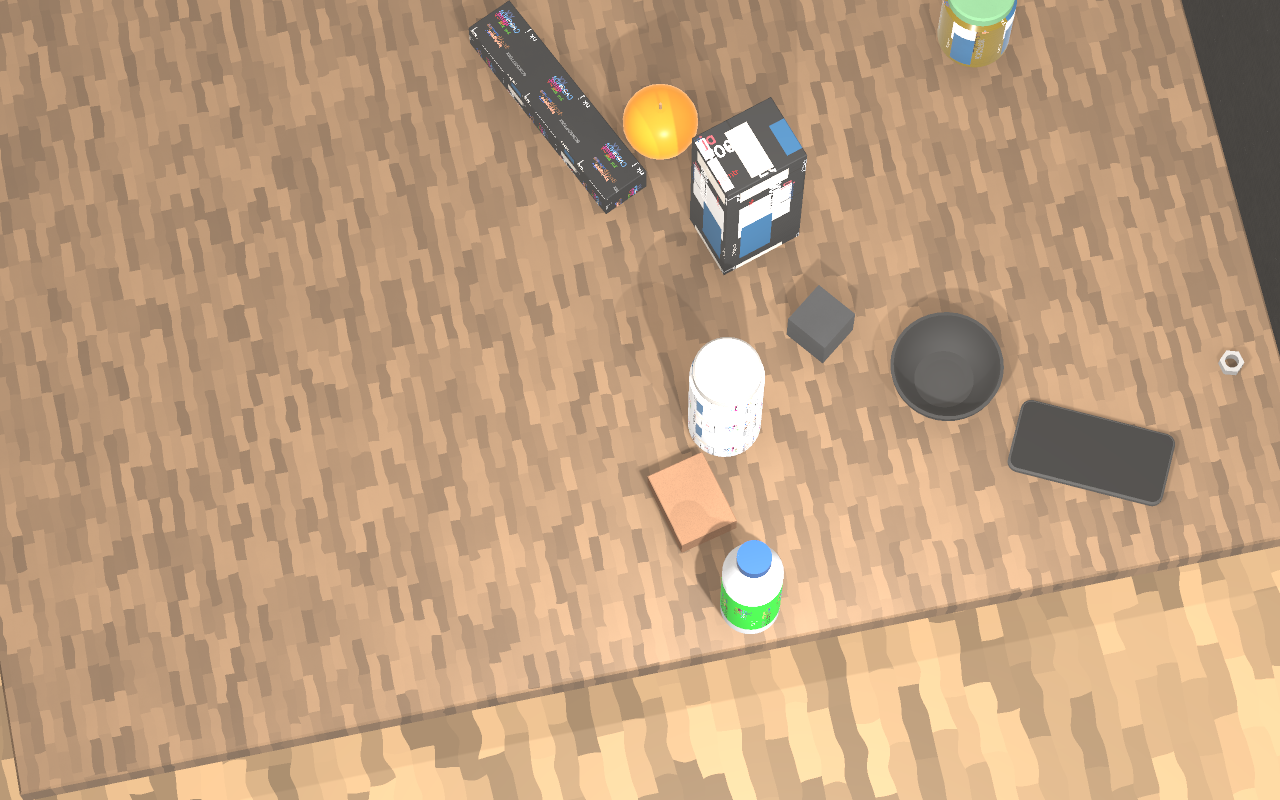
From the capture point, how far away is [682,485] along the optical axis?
345.4 centimetres

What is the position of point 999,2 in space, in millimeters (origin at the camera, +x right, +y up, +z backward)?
(324, 358, -3513)

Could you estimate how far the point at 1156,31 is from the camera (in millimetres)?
3619

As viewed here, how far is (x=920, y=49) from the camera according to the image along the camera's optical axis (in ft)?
11.86

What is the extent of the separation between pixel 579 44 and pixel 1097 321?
21.38 inches

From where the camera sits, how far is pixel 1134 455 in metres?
3.48

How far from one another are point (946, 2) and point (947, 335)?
0.30 metres

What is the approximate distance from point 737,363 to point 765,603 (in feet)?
0.68

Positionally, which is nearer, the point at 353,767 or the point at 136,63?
the point at 136,63

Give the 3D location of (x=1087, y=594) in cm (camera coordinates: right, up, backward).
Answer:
(46.8, -20.3, -408.0)

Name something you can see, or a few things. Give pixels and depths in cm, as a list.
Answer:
- block (820,324): 348.3 cm
- bottle (751,587): 332.2 cm

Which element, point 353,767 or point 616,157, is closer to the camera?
point 616,157

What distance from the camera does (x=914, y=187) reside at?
11.714 ft

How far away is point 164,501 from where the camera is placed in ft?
11.41

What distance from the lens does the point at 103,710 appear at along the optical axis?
341.6cm

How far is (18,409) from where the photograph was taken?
3.50m

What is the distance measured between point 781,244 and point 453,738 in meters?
0.76
